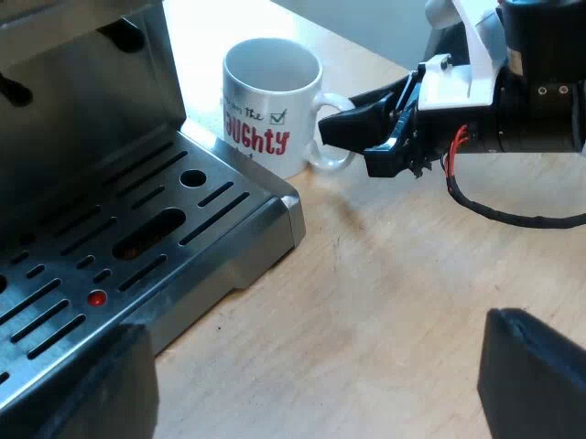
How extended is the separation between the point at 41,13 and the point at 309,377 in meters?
0.267

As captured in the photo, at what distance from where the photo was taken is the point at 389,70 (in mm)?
631

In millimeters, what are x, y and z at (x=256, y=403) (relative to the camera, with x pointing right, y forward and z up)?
(-28, 356, -109)

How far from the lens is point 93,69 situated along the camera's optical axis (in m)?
0.355

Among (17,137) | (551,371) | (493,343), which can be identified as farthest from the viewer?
(17,137)

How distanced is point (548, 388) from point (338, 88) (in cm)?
53.7

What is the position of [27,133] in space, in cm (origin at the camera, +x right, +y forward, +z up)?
(-16.6, 34.1, 6.1)

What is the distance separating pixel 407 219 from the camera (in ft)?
1.574

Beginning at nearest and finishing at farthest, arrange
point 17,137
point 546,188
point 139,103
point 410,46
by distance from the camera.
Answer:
point 17,137
point 139,103
point 546,188
point 410,46

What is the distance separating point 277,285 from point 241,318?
0.131 feet

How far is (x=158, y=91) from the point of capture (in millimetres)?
413

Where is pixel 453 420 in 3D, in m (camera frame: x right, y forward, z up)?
(0.100, 0.363, -0.122)

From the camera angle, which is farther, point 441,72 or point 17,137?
point 441,72

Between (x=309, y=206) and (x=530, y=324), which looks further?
(x=309, y=206)

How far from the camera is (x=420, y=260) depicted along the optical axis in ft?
1.478

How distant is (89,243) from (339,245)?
0.192 meters

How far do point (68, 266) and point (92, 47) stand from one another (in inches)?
5.36

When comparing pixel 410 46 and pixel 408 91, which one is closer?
pixel 408 91

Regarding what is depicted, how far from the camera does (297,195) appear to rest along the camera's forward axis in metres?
0.413

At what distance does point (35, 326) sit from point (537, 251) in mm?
383

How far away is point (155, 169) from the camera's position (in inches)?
15.98

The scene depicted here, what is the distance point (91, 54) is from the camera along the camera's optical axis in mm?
347

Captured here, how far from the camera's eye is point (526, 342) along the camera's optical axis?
9.8 centimetres
